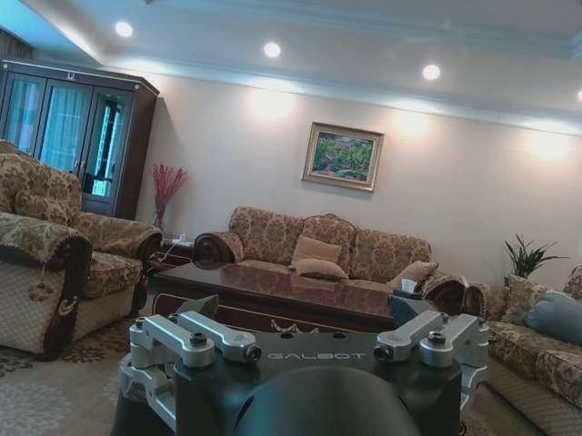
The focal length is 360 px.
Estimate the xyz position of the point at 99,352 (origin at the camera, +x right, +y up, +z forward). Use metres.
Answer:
(-1.021, -0.728, 1.939)

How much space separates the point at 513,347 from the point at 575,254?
93.53 inches

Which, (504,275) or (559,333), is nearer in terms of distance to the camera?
(559,333)

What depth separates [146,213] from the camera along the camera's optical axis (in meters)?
4.08

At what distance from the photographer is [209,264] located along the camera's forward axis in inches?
94.89

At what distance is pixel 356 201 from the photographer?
12.842 ft

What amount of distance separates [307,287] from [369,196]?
79.81 inches

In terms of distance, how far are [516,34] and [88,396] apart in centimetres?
374.2

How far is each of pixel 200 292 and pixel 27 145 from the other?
328.2cm

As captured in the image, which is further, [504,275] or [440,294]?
[504,275]

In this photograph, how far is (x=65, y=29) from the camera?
11.433 ft

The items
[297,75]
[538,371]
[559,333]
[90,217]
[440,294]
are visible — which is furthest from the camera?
[297,75]

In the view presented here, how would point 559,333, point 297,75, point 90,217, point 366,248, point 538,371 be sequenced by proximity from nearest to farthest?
1. point 538,371
2. point 559,333
3. point 90,217
4. point 366,248
5. point 297,75

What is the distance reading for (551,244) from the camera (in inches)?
146.77

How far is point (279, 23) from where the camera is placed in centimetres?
310.8

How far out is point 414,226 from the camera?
385.6 cm

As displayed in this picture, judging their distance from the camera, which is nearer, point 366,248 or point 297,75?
point 366,248

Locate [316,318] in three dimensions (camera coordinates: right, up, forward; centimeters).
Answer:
(14.8, -49.0, 177.8)

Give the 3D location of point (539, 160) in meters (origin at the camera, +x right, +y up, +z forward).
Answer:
(2.711, 0.642, 3.776)

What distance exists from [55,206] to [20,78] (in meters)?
2.49

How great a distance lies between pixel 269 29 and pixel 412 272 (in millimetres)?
2553

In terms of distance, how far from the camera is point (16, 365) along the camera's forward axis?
166.0 cm

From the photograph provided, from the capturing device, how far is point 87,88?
12.299 ft
